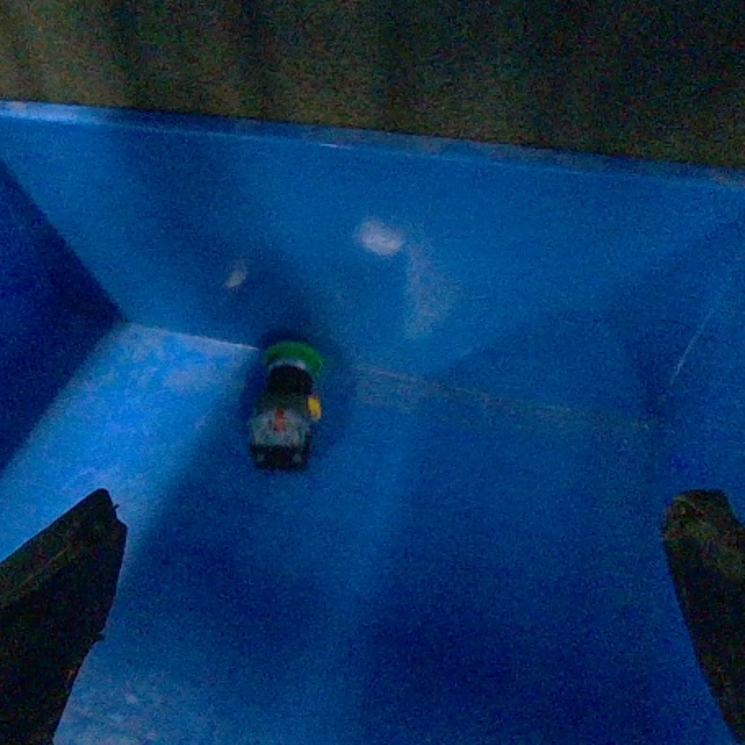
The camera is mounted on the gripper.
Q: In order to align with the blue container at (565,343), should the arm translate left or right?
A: Right.
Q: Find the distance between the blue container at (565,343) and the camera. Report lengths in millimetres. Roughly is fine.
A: About 369 mm.
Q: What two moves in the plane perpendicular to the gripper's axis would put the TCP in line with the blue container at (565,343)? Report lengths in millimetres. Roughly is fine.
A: 119 mm right, 104 mm down.
